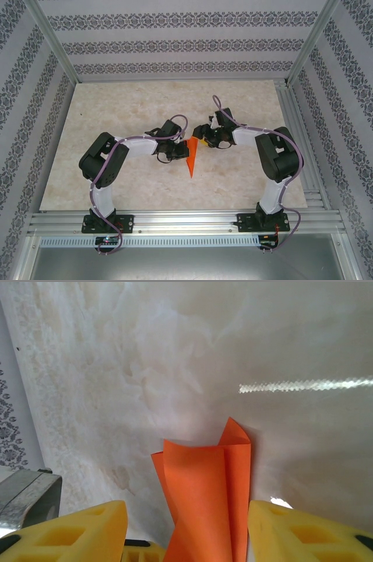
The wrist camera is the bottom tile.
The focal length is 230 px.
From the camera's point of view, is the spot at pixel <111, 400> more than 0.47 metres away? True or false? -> False.
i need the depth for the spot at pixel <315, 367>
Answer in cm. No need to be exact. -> ~8 centimetres.
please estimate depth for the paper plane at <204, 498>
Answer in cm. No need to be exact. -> ~11 centimetres.
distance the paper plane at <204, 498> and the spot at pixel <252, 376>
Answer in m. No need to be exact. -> ~0.06 metres.
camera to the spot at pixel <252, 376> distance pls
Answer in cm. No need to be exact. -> ~9 centimetres.
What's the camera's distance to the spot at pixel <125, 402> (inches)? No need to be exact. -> ~7 inches.
